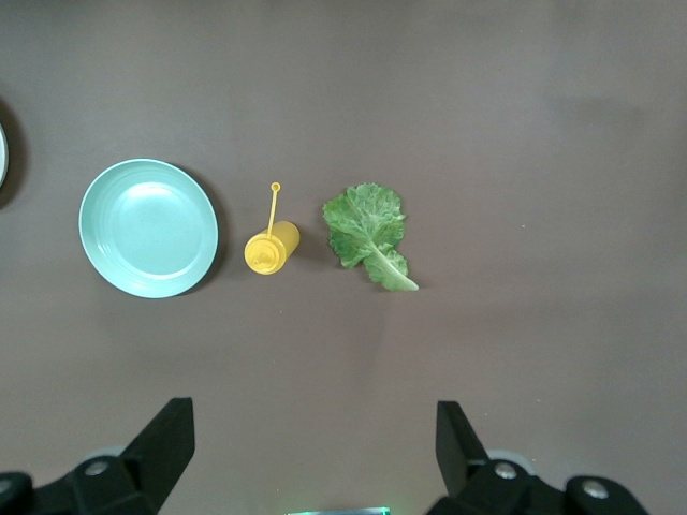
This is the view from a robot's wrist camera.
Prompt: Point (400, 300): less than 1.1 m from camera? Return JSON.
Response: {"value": true}

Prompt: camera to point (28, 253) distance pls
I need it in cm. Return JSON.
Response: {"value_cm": 62.1}

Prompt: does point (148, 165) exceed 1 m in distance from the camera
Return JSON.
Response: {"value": false}

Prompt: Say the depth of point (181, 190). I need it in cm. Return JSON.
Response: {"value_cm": 59.0}

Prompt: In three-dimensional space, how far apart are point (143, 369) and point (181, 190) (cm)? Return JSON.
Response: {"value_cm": 29.5}

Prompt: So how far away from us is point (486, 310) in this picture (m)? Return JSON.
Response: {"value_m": 0.632}

